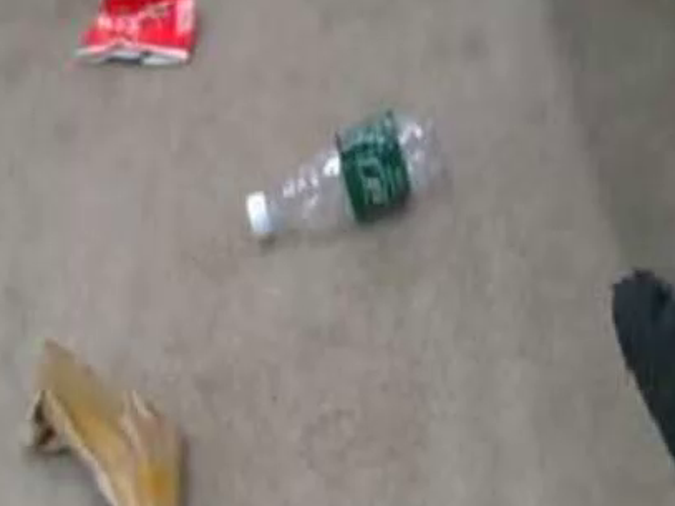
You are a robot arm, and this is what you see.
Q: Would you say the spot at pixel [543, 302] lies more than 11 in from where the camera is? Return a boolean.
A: True
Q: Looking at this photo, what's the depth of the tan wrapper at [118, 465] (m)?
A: 0.61 m
